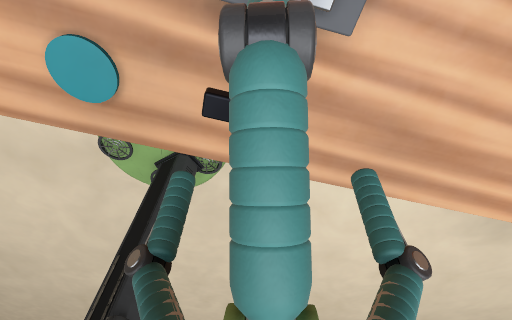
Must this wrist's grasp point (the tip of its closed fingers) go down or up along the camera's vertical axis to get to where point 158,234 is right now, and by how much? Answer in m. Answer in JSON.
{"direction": "down", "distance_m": 0.045}

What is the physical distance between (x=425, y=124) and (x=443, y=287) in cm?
251.9

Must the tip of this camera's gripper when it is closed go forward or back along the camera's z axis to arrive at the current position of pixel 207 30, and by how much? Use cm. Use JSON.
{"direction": "forward", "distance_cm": 10.7}

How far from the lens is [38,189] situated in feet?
5.324

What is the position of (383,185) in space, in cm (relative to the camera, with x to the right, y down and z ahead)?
(16.3, 3.3, 34.7)

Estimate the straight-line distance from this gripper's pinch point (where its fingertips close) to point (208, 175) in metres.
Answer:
1.072

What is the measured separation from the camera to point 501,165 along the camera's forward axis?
0.320 metres

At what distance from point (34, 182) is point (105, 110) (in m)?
1.729

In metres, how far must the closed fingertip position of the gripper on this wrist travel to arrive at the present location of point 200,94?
0.169

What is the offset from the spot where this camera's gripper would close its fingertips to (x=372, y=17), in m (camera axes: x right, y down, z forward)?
(0.091, -0.108, 0.096)

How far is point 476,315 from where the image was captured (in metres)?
2.450

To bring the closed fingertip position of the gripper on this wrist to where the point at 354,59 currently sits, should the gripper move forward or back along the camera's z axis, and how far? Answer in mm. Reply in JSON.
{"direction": "forward", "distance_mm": 118}

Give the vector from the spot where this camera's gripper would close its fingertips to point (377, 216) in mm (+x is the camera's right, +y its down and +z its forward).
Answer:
(48, 38, -8)

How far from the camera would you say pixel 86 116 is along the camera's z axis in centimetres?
29.9

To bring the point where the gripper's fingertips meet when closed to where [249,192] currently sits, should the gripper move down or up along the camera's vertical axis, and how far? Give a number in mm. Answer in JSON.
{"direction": "down", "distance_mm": 17}

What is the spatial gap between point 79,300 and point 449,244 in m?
3.148

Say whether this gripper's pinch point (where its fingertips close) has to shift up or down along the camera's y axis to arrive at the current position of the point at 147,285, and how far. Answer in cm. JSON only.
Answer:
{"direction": "down", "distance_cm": 6.0}

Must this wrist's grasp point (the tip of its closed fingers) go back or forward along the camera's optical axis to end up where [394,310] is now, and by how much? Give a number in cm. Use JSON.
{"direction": "back", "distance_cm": 4.1}

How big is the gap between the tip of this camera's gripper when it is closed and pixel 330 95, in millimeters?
165

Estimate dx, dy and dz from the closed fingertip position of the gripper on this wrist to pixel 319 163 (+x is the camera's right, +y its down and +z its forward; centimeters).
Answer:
(7.0, 1.6, 19.7)
